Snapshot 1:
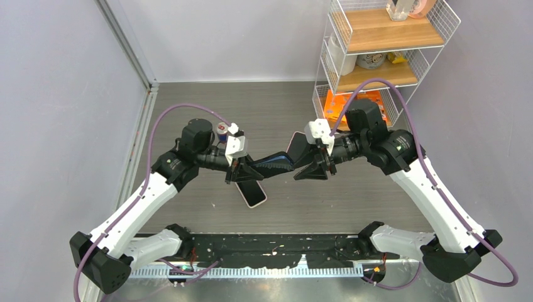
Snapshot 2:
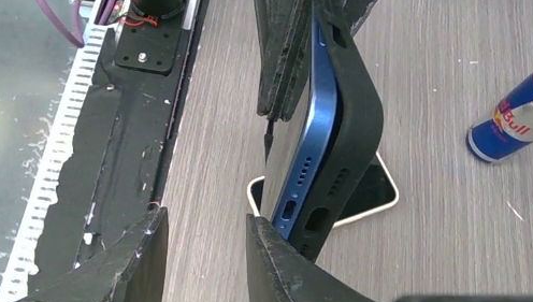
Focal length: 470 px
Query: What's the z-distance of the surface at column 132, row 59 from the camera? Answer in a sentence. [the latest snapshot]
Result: Along the camera's viewing axis, the surface at column 132, row 59 is 54.1 centimetres out.
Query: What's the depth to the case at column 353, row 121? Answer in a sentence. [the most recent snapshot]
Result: The case at column 353, row 121 has a depth from the camera of 12.9 centimetres.
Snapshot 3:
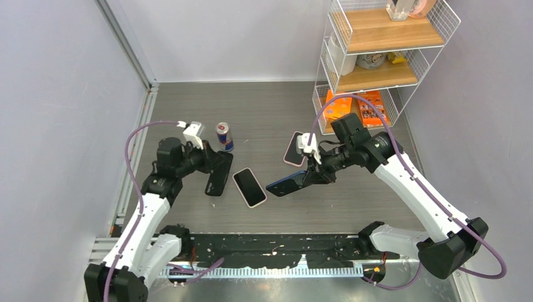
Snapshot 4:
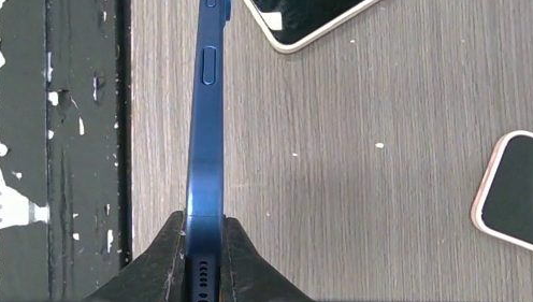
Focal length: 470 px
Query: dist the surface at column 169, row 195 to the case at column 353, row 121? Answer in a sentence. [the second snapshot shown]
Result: The straight-line distance between the surface at column 169, row 195 and the case at column 353, row 121 is 38.6 centimetres.
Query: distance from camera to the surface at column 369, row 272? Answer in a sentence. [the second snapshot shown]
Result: The surface at column 369, row 272 appears at a camera distance of 48.0 centimetres.
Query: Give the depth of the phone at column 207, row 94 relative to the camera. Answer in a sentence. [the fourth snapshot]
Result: From the lens, the phone at column 207, row 94 is about 11.6 centimetres away.
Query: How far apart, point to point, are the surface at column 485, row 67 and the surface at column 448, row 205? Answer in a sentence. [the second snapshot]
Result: distance from the surface at column 485, row 67 to the surface at column 448, row 205 is roughly 19.2 centimetres
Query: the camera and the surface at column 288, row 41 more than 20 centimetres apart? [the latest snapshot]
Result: Yes
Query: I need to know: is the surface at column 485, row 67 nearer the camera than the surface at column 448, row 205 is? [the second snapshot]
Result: No
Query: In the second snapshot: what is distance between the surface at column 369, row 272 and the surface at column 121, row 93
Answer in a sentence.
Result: The Euclidean distance from the surface at column 369, row 272 to the surface at column 121, row 93 measures 33.6 centimetres.
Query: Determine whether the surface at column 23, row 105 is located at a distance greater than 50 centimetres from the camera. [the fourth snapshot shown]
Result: No
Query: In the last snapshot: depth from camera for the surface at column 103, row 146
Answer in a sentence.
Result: The surface at column 103, row 146 has a depth from the camera of 36.4 centimetres.
